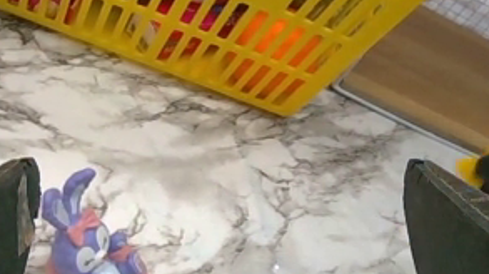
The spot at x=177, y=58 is 3.0 centimeters above the table.
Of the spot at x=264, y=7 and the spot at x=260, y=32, the spot at x=260, y=32 is lower.
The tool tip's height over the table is 27.0 centimeters.
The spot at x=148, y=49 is 2.4 centimeters above the table.
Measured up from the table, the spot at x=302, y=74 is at 6.3 centimeters.
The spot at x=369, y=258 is 0.0 centimeters above the table.
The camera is 38.8 centimeters above the table.
